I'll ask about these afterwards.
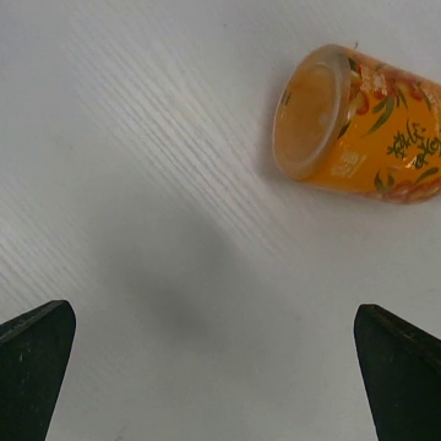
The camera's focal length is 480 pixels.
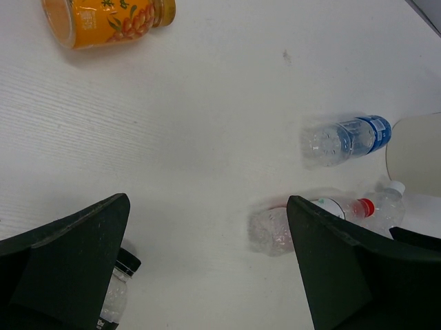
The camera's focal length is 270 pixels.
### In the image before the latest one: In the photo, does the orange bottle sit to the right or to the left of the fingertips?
right

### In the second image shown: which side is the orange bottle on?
left

